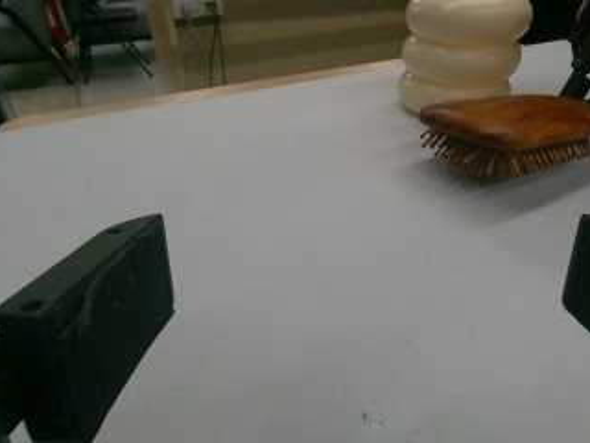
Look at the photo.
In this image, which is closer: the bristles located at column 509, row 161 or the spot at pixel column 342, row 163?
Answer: The bristles located at column 509, row 161
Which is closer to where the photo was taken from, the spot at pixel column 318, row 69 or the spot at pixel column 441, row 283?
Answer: The spot at pixel column 441, row 283
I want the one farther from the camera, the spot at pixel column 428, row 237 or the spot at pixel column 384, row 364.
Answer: The spot at pixel column 428, row 237
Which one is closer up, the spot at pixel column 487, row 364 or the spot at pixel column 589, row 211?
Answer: The spot at pixel column 487, row 364
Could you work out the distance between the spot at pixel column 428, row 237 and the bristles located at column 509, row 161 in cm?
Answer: Roughly 7.4cm
